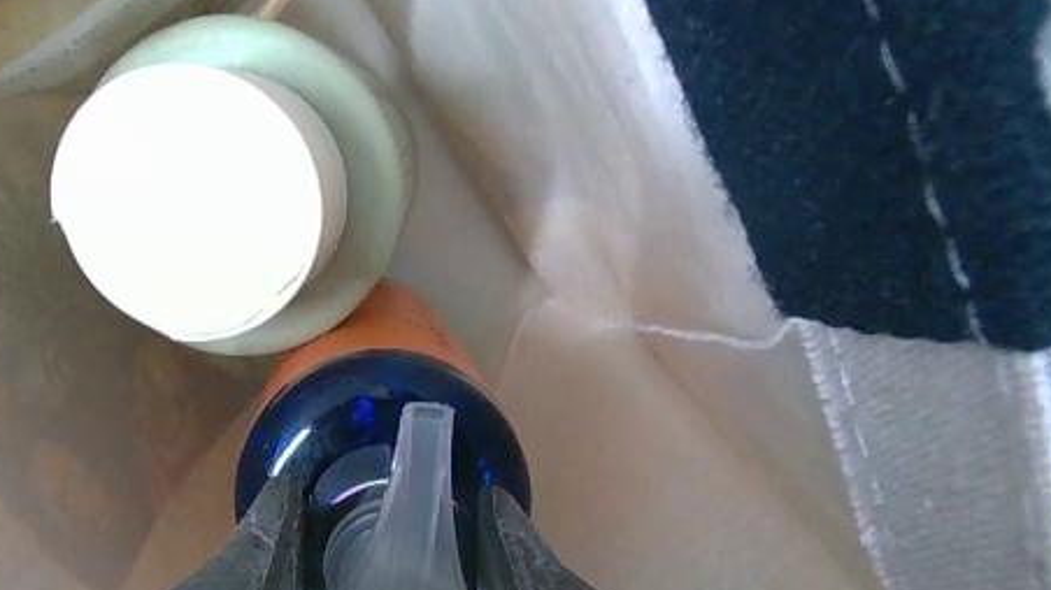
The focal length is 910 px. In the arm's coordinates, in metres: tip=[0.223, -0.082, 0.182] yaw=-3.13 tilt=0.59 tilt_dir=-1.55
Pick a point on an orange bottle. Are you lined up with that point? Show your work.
Orange bottle: at (384, 365)
Spot straight below the gripper: (417, 504)
Offset right in the image ≈ -0.006 m
Offset up in the image ≈ 0.020 m
Image right, in the arm's axes = (cos(yaw), sin(yaw)) = (cos(-3.13), sin(-3.13)) = (-1.000, -0.012)
Image up, in the arm's axes = (-sin(yaw), cos(yaw)) = (0.012, -1.000)
Move = offset right * image right + offset up * image up = -0.006 * (-1.000, -0.012) + 0.020 * (0.012, -1.000) = (0.006, -0.020) m
Target = tip + move = (0.223, -0.082) + (0.006, -0.020) = (0.229, -0.102) m
Length of the move = sqrt(0.006^2 + (-0.020)^2) = 0.021 m
Lined up (within 0.02 m)? 0.021 >= 0.02, so no
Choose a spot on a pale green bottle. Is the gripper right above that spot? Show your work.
Pale green bottle: at (198, 198)
Spot straight below the gripper: (417, 504)
Offset right in the image ≈ -0.036 m
Offset up in the image ≈ 0.048 m
Image right, in the arm's axes = (cos(yaw), sin(yaw)) = (cos(-3.13), sin(-3.13)) = (-1.000, -0.012)
Image up, in the arm's axes = (-sin(yaw), cos(yaw)) = (0.012, -1.000)
Move = offset right * image right + offset up * image up = -0.036 * (-1.000, -0.012) + 0.048 * (0.012, -1.000) = (0.037, -0.048) m
Target = tip + move = (0.223, -0.082) + (0.037, -0.048) = (0.260, -0.130) m
Length of the move = sqrt(0.037^2 + (-0.048)^2) = 0.061 m
Lined up (within 0.02 m)? 0.061 >= 0.02, so no
